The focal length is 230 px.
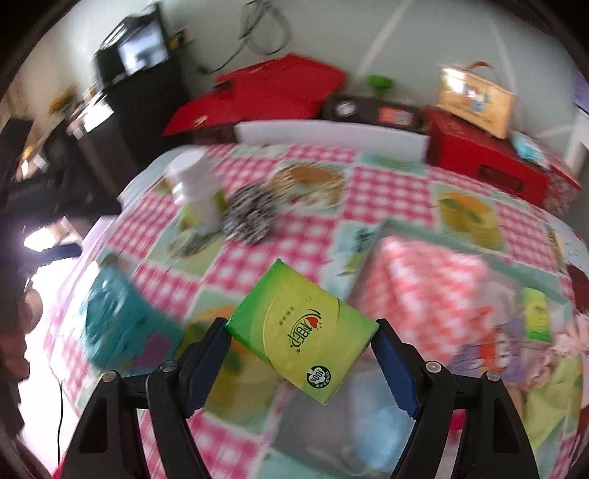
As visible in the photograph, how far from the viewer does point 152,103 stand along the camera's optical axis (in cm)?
47.6

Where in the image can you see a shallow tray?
[413,228]

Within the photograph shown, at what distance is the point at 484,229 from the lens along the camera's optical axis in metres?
0.232

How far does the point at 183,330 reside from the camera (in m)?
0.198

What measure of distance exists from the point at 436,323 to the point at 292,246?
166mm

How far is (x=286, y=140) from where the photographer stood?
0.432 m

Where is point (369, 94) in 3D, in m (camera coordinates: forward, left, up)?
(0.525, -0.215, 0.500)

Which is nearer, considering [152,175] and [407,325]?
[407,325]

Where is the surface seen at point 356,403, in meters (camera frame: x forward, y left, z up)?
(0.147, -0.045, -0.112)

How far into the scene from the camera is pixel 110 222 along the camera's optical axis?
1.086 ft

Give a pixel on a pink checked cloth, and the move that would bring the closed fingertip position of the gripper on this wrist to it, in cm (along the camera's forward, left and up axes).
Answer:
(423,290), offset (2.4, -9.5, 1.3)

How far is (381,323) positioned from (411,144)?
1.268 ft

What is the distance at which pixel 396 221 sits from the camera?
0.213 meters

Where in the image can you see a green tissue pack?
[300, 333]

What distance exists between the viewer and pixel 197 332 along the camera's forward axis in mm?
201

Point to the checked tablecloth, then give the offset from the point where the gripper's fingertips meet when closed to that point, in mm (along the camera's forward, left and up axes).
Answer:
(387, 191), offset (159, -123, 131)

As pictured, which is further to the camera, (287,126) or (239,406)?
(287,126)

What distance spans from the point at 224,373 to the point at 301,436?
86mm

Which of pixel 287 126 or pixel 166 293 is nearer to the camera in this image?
pixel 166 293

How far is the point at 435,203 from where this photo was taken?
26.6 cm

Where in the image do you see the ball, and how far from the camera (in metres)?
[250,216], 0.251 metres

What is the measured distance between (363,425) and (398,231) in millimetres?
184
